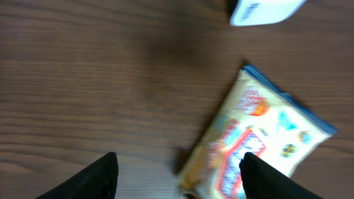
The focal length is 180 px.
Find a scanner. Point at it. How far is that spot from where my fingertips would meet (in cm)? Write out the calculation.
Where the fingertips would meet: at (176, 163), depth ≈ 9.5 cm
Scanner: at (263, 11), depth ≈ 20.9 cm
Forward = object depth - fingertip depth = 20.9 - 9.5 = 11.4 cm
Right of the fingertips ≈ 10.0 cm
Down from the fingertips ≈ -13.8 cm
Straight-line distance = √(forward² + right² + down²) = √(11.4² + 10.0² + (-13.8)²) = 20.5 cm
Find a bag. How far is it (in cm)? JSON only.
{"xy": [265, 137], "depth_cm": 21.5}
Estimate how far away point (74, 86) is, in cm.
22.9
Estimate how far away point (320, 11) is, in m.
0.27
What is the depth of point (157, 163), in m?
0.23
